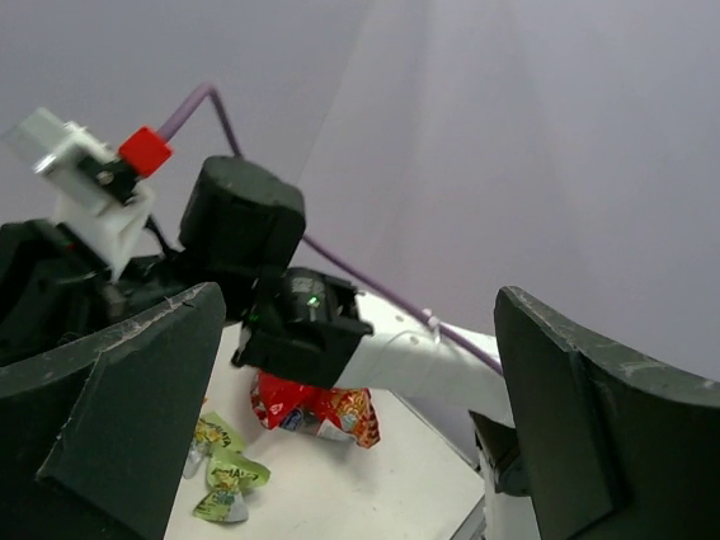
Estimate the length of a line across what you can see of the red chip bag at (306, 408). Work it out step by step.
Actual span ~ 20.0 cm
Endpoints: (251, 399), (376, 420)
Apparent span = sqrt((376 - 251)**2 + (420 - 399)**2) = 127 px
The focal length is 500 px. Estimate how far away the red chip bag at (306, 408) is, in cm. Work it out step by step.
Depth = focal length * actual span / apparent span = 500 * 20.0 / 127 = 78.7 cm
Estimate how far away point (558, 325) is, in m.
0.11
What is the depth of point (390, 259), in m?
1.02
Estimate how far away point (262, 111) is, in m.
0.94
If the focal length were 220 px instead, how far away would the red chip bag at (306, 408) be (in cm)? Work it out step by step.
Depth = focal length * actual span / apparent span = 220 * 20.0 / 127 = 34.6 cm
